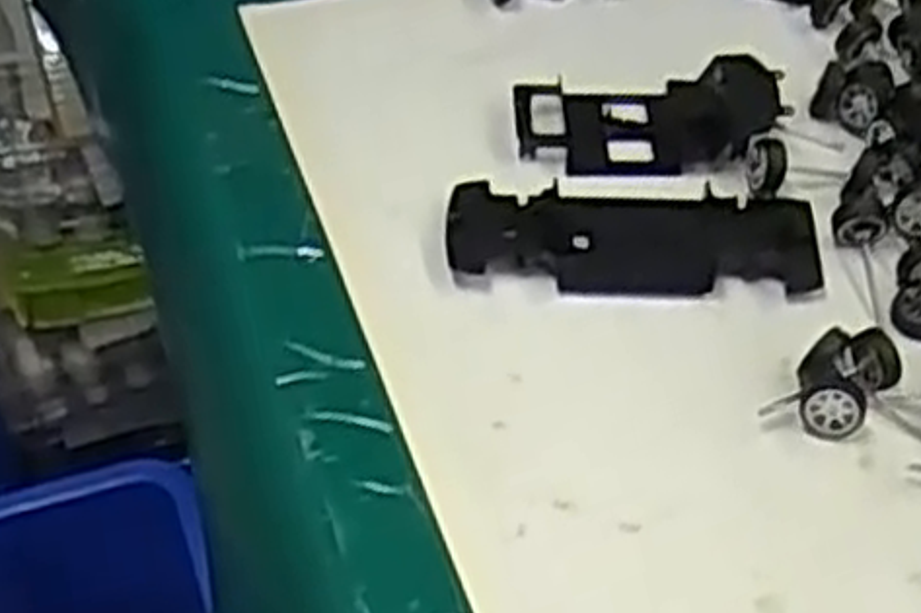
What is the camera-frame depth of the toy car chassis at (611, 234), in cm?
49.7
